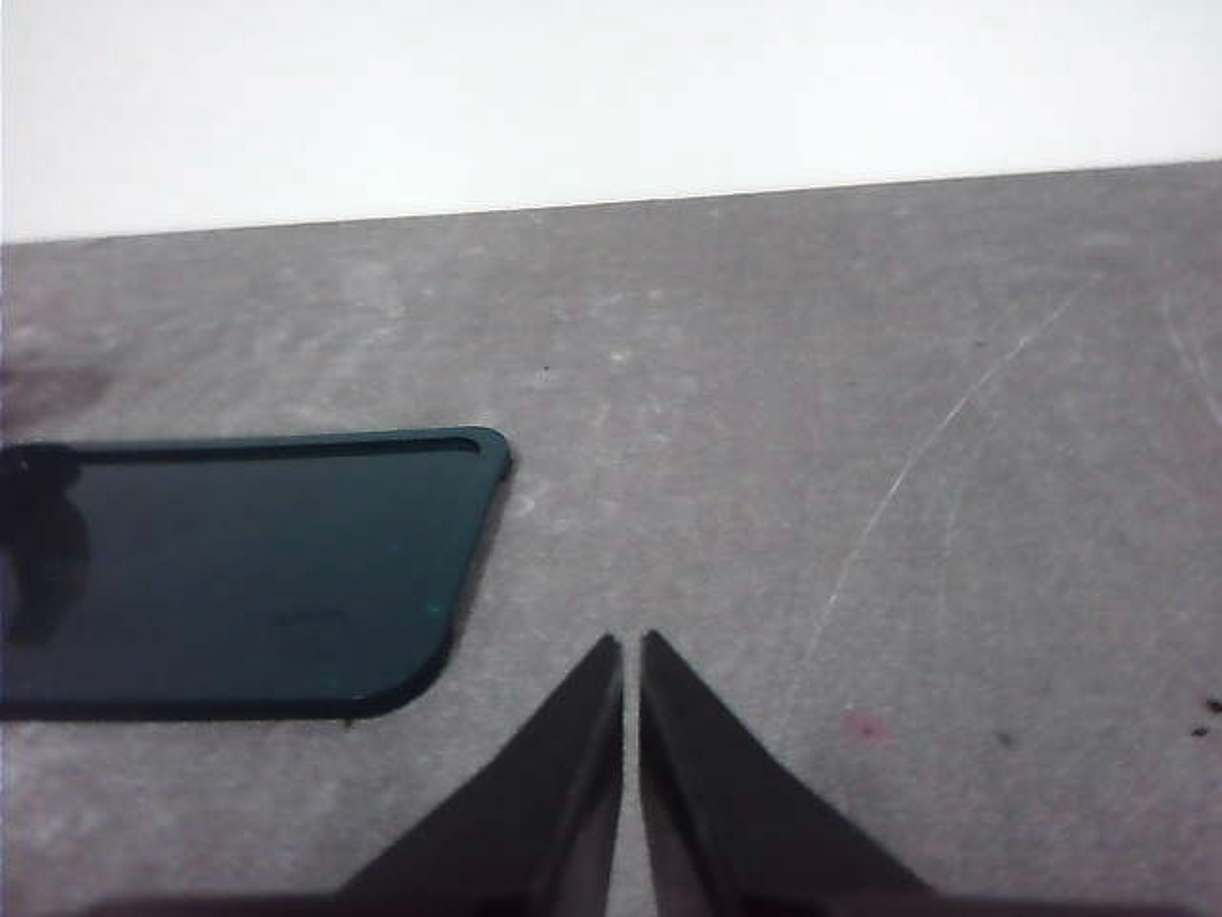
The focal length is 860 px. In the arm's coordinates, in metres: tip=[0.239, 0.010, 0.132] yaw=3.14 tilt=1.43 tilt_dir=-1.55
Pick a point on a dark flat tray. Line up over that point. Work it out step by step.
Dark flat tray: pixel (228, 572)
Going straight down, the gripper lands: below the picture
Offset right in the picture ≈ -0.171 m
Offset up in the picture ≈ 0.178 m
Picture right, in the arm's axes = (cos(yaw), sin(yaw)) = (cos(3.14), sin(3.14)) = (-1.000, 0.002)
Picture up, in the arm's axes = (-sin(yaw), cos(yaw)) = (-0.002, -1.000)
Move = offset right · picture right + offset up · picture up = -0.171 · (-1.000, 0.002) + 0.178 · (-0.002, -1.000) = (0.171, -0.178) m
Target = tip + move = (0.239, 0.010) + (0.171, -0.178) = (0.410, -0.168) m
Length of the move = √(0.171² + (-0.178)²) = 0.247 m
Lined up before the move (within 0.02 m)? 0.247 ≥ 0.02, so no
